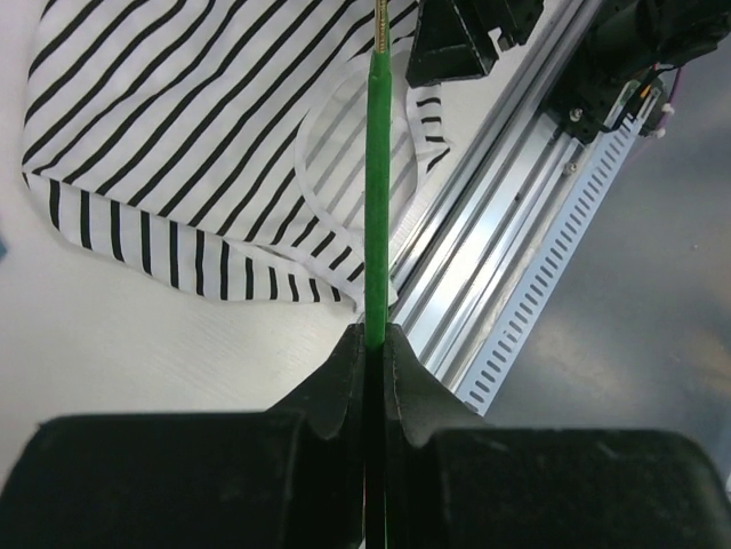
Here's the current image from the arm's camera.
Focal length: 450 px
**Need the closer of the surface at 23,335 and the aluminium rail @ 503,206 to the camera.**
The surface at 23,335

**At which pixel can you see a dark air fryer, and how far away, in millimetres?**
Not in view

